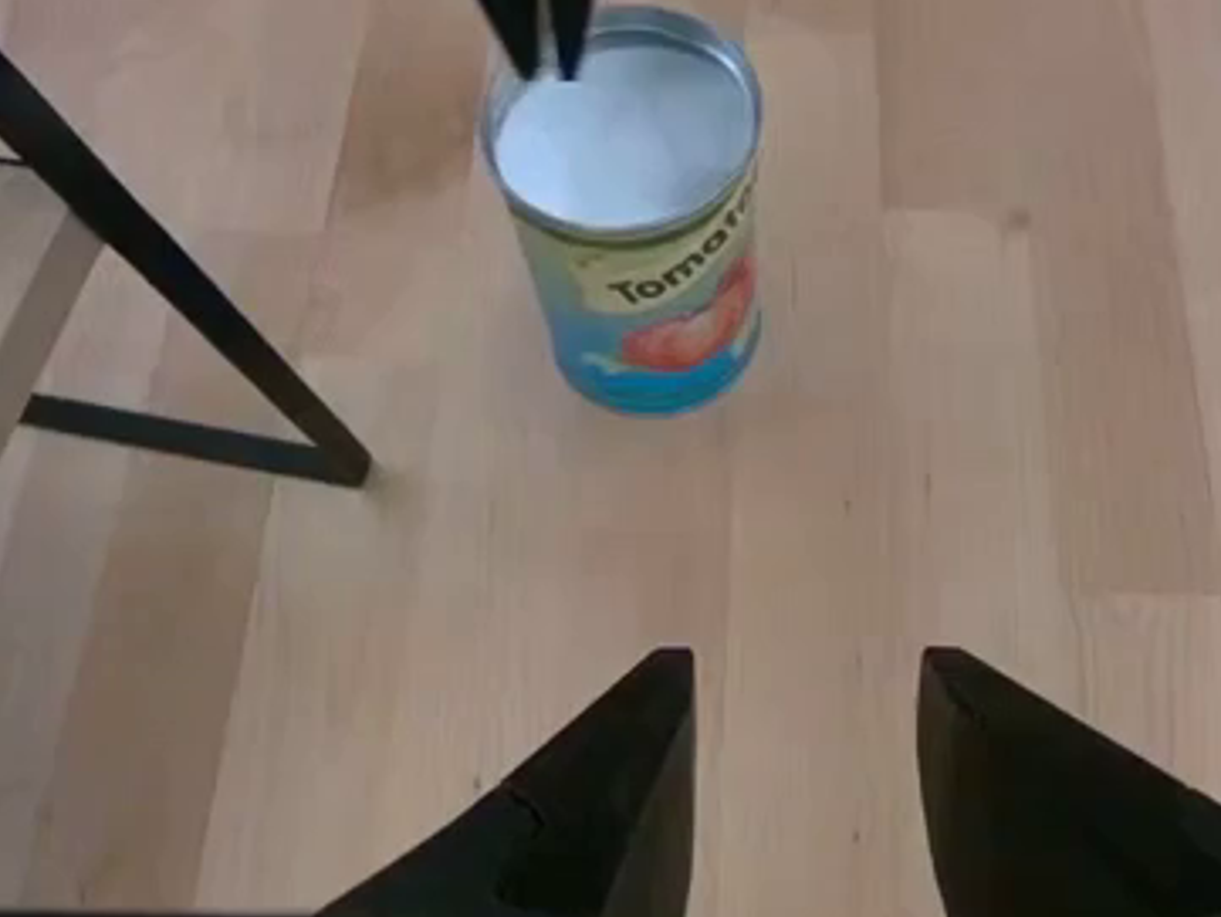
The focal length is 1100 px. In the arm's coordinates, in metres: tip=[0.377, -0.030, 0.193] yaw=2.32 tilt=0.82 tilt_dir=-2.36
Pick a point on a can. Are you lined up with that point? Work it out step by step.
Can: pixel (617, 147)
Where the gripper would land if lowered vertically: (764, 913)
Error right in the picture ≈ -0.032 m
Error up in the picture ≈ 0.157 m
Picture right, in the arm's axes = (cos(yaw), sin(yaw)) = (cos(2.32), sin(2.32)) = (-0.681, 0.732)
Picture up, in the arm's axes = (-sin(yaw), cos(yaw)) = (-0.732, -0.681)
Move = error right * picture right + error up * picture up = -0.032 * (-0.681, 0.732) + 0.157 * (-0.732, -0.681) = (-0.093, -0.130) m
Target = tip + move = (0.377, -0.030) + (-0.093, -0.130) = (0.284, -0.160) m
Length of the move = sqrt((-0.093)^2 + (-0.130)^2) = 0.160 m
Lined up (within 0.02 m)? 0.160 >= 0.02, so no
